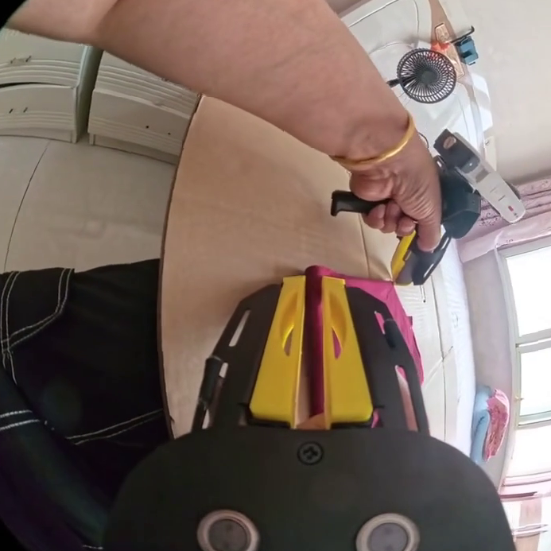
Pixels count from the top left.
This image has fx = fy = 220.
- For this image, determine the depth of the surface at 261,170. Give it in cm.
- The camera is 29 cm from the surface at 261,170.
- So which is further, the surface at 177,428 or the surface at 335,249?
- The surface at 335,249 lies farther out.
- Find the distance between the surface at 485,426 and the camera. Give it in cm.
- Around 141 cm.
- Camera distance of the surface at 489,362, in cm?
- The depth is 201 cm.
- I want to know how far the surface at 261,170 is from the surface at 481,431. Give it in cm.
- 321 cm or so.
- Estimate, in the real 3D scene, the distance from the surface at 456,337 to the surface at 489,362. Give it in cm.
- Around 183 cm.
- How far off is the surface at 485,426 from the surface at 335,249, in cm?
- Around 303 cm, point to point.
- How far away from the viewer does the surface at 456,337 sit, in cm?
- Close to 132 cm.
